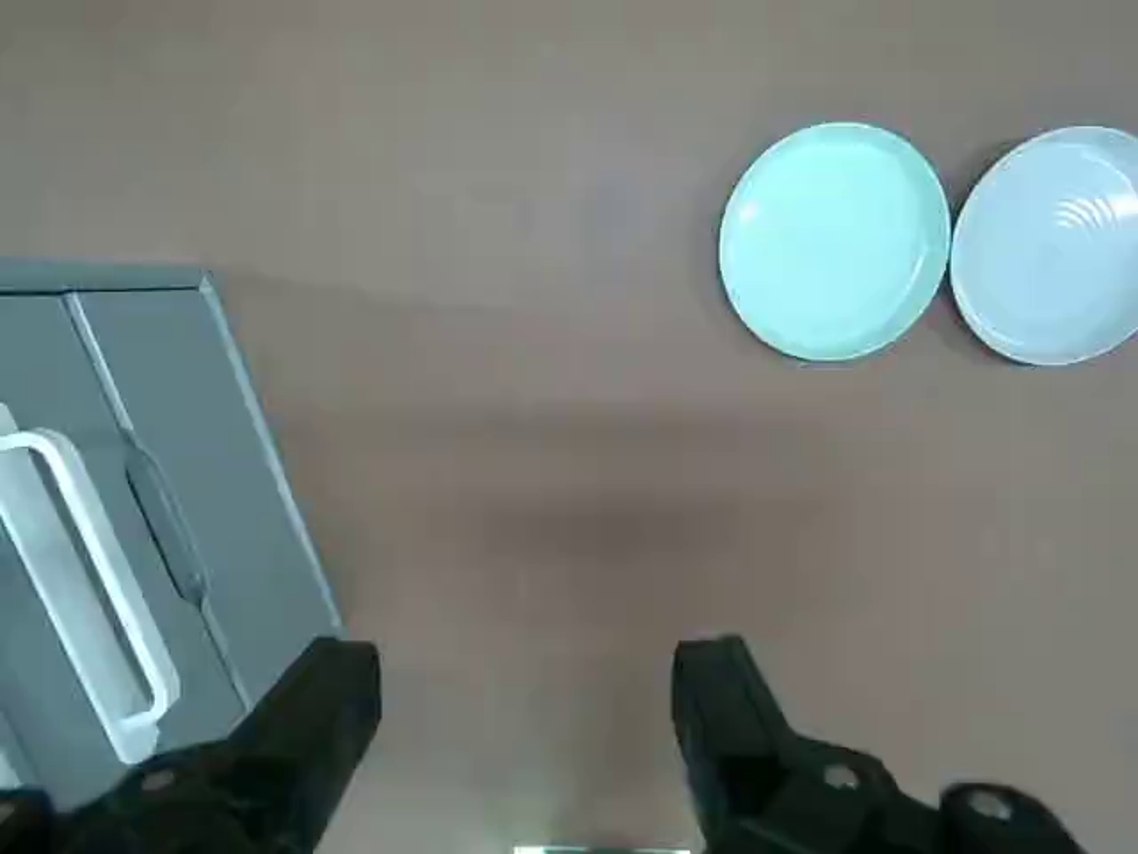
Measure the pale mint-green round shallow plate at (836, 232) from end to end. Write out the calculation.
True size ≈ 18.7 cm
Edge pixels: (835, 123), (835, 360)
Size in pixels = 360 − 123 = 237 px
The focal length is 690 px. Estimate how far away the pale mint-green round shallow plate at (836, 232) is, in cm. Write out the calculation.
Depth = focal length × true size ÷ size in pixels = 690 × 18.7 ÷ 237 = 54.4 cm
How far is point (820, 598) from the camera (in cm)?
62.7
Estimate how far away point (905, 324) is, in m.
0.563
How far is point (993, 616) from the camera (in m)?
0.631
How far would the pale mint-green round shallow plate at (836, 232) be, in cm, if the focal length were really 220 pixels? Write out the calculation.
Depth = focal length × true size ÷ size in pixels = 220 × 18.7 ÷ 237 = 17.4 cm
